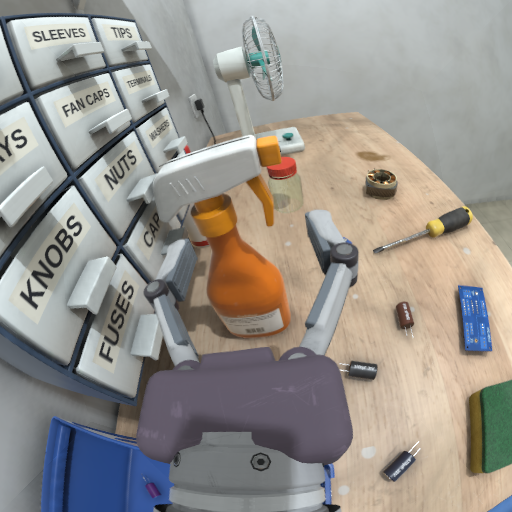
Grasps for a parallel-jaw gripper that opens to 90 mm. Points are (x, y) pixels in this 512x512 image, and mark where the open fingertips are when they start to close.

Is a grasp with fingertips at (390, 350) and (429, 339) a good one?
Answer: No

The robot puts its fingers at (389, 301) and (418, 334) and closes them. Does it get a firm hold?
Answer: Yes

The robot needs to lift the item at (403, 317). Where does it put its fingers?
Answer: [[388, 319], [417, 315]]

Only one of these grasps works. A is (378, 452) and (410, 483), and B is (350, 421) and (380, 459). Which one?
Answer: A

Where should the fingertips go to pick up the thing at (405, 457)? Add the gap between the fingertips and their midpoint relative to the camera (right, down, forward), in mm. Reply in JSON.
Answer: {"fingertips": [[385, 454], [408, 477]], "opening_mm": 40, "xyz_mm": [136, 203, 146]}

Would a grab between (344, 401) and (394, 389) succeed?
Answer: No

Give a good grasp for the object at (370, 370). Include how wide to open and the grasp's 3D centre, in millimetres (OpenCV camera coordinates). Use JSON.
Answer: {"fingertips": [[358, 389], [365, 355]], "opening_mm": 40, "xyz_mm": [114, 126, 227]}

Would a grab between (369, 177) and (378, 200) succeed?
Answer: Yes

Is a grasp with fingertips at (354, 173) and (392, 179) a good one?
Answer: No

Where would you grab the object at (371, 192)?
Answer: [[360, 185], [401, 191]]

